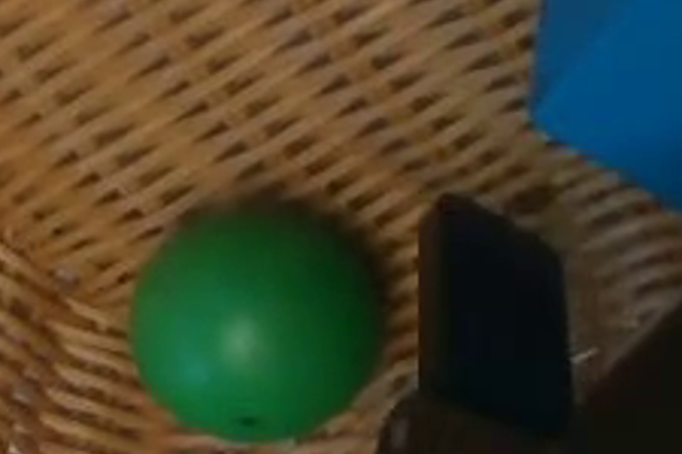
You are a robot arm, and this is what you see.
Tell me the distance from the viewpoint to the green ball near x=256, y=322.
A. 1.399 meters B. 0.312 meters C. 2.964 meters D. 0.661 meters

B

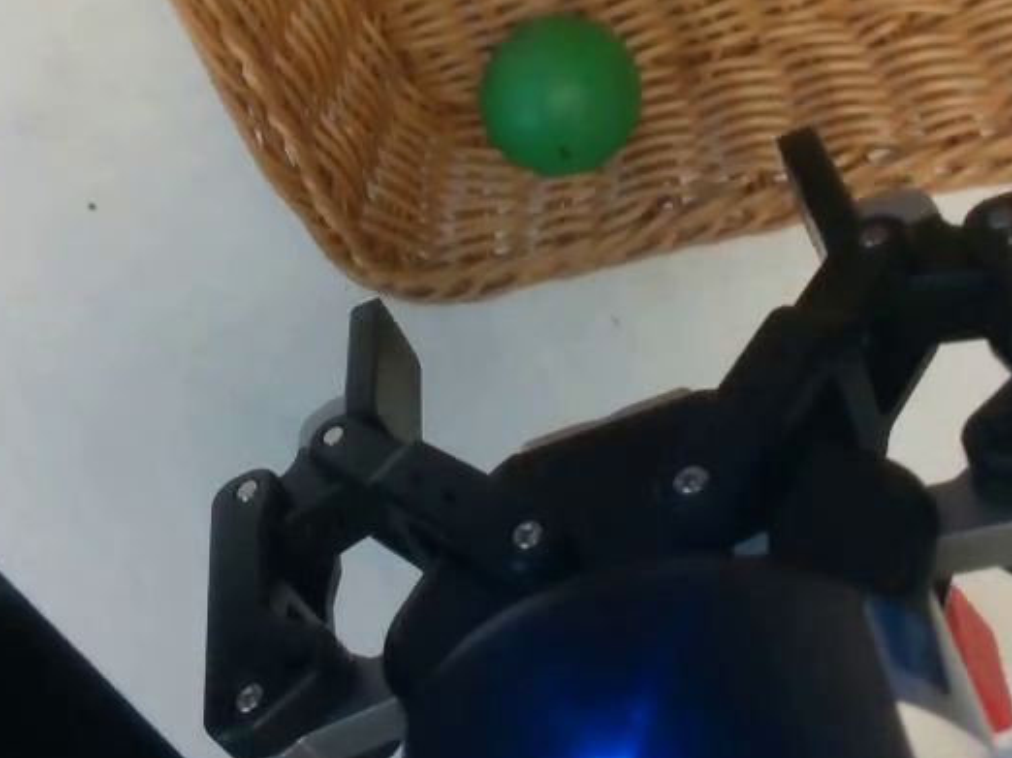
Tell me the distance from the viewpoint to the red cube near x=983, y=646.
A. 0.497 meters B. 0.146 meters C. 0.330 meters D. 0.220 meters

A

